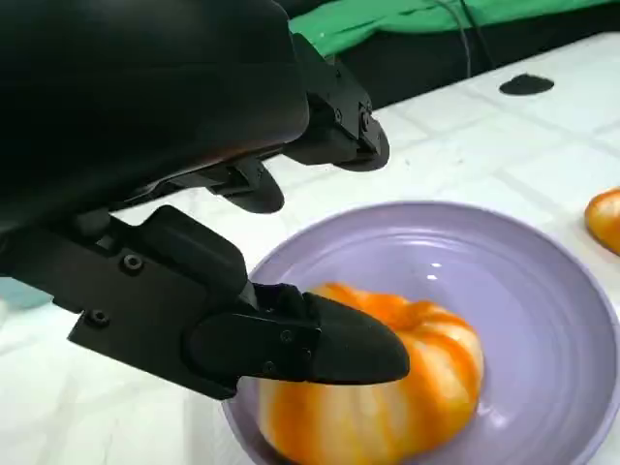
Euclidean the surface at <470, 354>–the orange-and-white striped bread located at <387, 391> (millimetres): 44
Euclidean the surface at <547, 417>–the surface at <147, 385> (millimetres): 217
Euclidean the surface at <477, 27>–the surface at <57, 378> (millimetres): 568
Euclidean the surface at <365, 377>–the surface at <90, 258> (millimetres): 77
